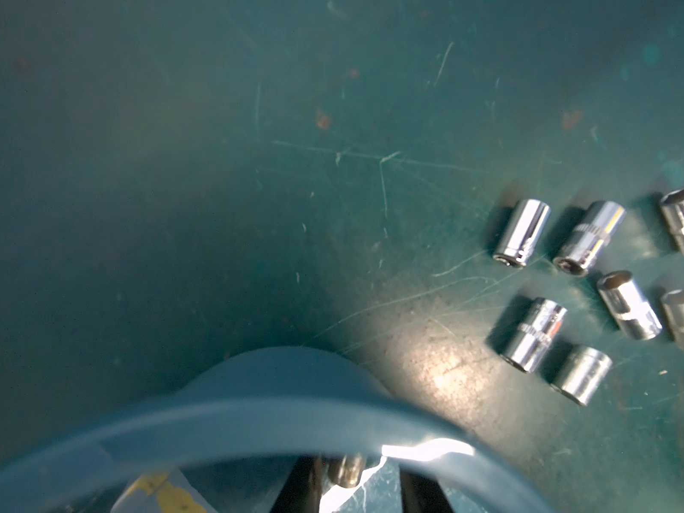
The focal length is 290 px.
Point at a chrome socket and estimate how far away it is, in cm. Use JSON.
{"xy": [627, 303], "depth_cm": 11.1}
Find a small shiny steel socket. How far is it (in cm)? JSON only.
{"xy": [590, 237], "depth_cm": 10.7}
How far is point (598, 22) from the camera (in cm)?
10.4
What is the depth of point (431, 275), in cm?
10.0
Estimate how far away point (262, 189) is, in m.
0.09
